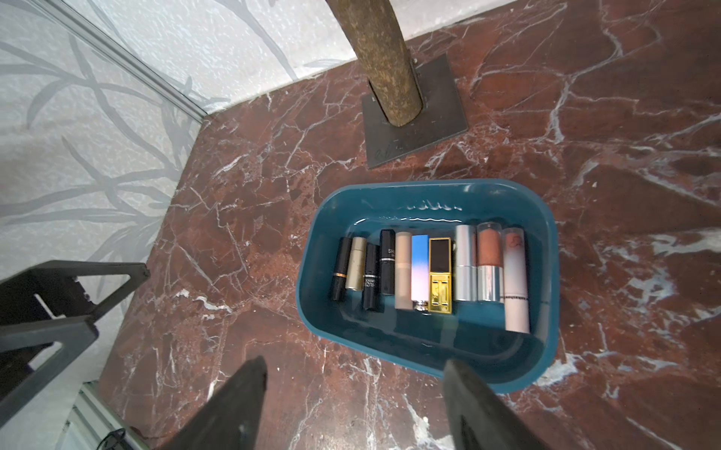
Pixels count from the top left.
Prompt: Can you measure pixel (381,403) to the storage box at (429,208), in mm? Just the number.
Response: 210

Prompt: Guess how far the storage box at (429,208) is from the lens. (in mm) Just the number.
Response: 301

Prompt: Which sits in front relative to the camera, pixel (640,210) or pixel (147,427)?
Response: pixel (640,210)

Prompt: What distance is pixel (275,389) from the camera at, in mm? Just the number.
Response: 345

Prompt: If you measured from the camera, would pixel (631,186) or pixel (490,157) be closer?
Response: pixel (631,186)

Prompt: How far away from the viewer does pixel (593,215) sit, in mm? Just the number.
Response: 240

